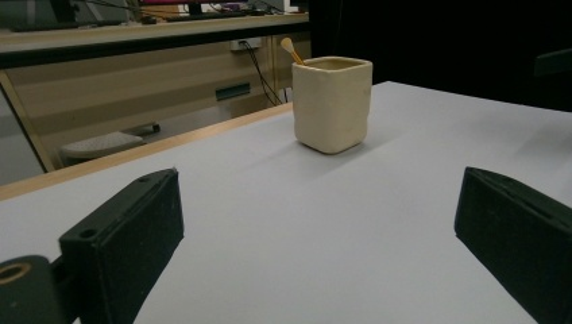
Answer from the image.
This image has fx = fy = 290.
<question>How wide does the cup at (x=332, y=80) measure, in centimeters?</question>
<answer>9.6 cm</answer>
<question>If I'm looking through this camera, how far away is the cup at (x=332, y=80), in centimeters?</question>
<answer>32.8 cm</answer>
